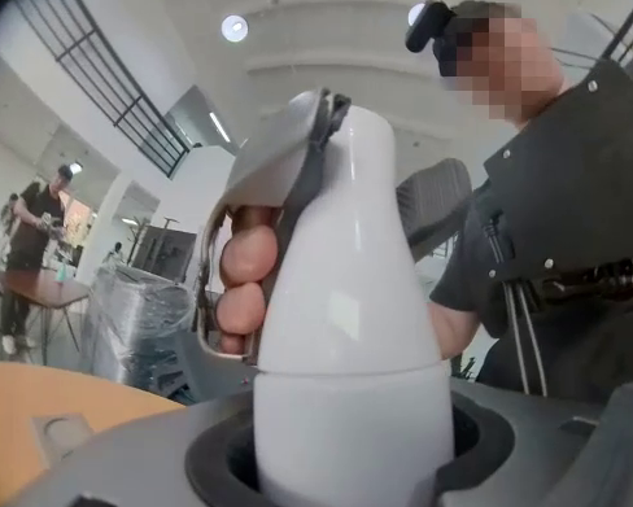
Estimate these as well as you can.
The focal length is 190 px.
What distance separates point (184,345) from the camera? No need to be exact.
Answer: Approx. 1.0m
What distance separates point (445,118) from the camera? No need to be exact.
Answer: Approx. 4.7m
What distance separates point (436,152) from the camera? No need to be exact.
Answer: Approx. 5.9m
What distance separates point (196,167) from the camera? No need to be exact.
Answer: Approx. 4.7m
